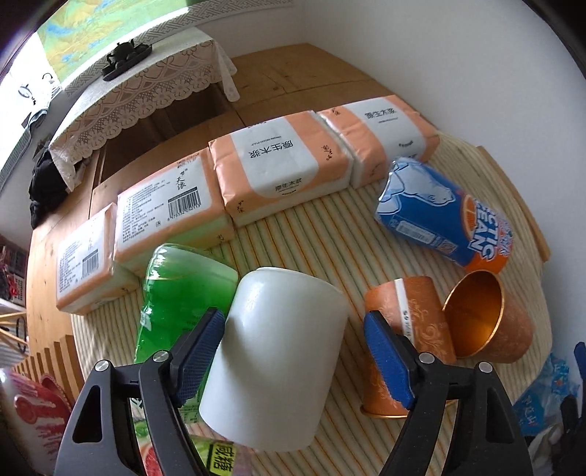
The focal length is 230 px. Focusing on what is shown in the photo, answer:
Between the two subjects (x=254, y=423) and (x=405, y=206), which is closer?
(x=254, y=423)

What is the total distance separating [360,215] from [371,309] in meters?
0.097

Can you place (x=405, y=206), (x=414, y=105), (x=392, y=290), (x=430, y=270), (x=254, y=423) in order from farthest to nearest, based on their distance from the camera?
(x=414, y=105) → (x=430, y=270) → (x=405, y=206) → (x=392, y=290) → (x=254, y=423)

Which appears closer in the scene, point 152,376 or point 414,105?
point 152,376

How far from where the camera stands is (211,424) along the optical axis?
8.5 cm

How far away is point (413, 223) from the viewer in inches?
5.87

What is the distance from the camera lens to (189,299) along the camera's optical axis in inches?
4.71

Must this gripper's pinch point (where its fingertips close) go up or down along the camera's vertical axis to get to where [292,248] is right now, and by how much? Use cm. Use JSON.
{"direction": "up", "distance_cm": 3.5}

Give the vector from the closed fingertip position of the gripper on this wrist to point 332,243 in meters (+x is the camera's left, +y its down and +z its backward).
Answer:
(-0.033, -0.039, -0.060)

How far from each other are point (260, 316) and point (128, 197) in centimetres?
17.5

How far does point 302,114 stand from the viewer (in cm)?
19.5

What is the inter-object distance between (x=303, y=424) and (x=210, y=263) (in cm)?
10.6

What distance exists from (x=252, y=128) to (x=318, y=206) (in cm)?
9.8

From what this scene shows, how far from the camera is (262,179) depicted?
6.41 inches

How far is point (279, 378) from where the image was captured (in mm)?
93

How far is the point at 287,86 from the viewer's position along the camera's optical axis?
0.805m

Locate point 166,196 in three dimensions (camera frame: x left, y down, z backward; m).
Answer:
(0.107, -0.044, -0.164)

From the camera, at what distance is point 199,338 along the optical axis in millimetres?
83

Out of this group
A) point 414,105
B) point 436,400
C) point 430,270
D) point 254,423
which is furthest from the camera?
point 414,105

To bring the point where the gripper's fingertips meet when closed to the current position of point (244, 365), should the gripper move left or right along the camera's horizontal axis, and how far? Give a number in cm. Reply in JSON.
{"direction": "left", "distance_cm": 2.3}

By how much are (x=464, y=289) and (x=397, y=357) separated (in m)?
0.139

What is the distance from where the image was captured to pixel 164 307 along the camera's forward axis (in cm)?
11.6

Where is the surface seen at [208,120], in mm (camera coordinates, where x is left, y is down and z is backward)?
(338, -507, -736)

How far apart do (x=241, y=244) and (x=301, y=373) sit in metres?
0.126

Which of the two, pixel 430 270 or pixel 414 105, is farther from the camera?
pixel 414 105

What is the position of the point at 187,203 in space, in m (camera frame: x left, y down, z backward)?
(0.084, -0.036, -0.161)

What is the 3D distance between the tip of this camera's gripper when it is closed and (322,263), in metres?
0.063
